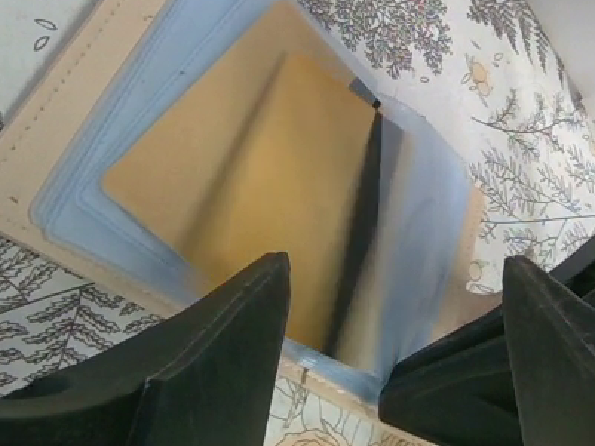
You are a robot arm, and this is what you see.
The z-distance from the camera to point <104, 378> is 82mm.
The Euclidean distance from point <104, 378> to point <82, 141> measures 102mm.
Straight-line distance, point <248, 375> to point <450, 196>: 158mm.
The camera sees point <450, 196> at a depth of 252mm.
